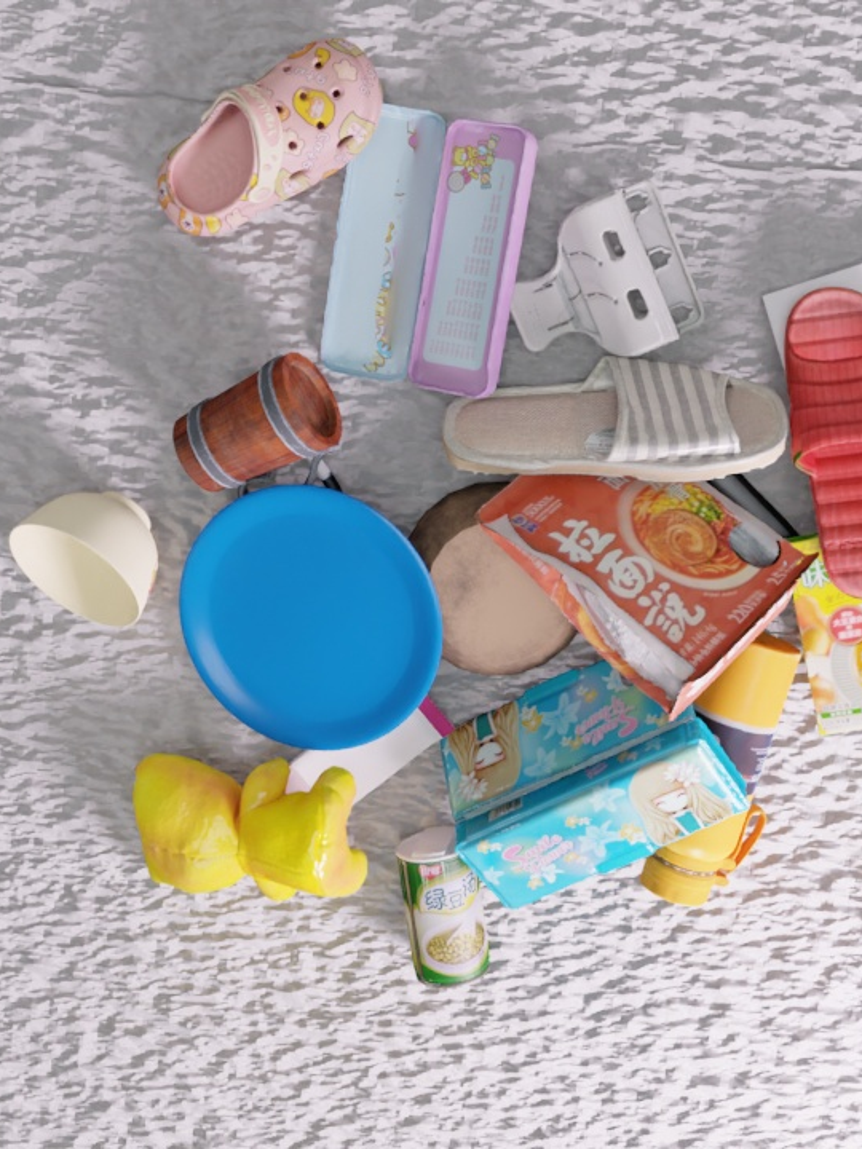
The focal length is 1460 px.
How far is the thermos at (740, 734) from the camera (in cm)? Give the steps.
Edges: (772, 635), (685, 906)
Physical size across the line of sight ≈ 23.7 cm
Size in pixels = √((772 - 685)² + (906 - 635)²) = 285 px
Depth = focal length × physical size / size in pixels = 1460 × 23.7 / 285 = 121.4 cm
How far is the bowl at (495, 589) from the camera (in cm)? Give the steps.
Edges: (441, 498), (522, 672)
Physical size across the line of sight ≈ 15.6 cm
Size in pixels = √((522 - 441)² + (672 - 498)²) = 192 px
Depth = focal length × physical size / size in pixels = 1460 × 15.6 / 192 = 118.6 cm
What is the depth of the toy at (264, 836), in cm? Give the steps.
Edges: (140, 843), (363, 852)
Physical size across the line of sight ≈ 18.4 cm
Size in pixels = √((363 - 140)² + (852 - 843)²) = 223 px
Depth = focal length × physical size / size in pixels = 1460 × 18.4 / 223 = 120.5 cm
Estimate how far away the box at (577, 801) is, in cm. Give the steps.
Edges: (456, 852), (715, 735)
Physical size across the line of sight ≈ 22.9 cm
Size in pixels = √((715 - 456)² + (852 - 735)²) = 284 px
Depth = focal length × physical size / size in pixels = 1460 × 22.9 / 284 = 117.7 cm
